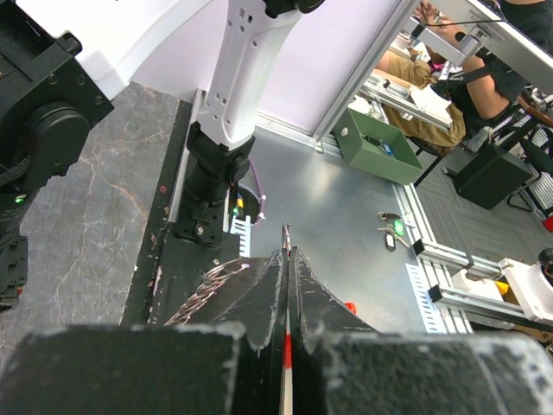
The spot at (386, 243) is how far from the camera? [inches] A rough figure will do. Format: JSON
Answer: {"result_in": 30}
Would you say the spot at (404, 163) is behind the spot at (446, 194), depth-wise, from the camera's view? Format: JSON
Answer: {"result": false}
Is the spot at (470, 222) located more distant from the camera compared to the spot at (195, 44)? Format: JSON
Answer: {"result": true}
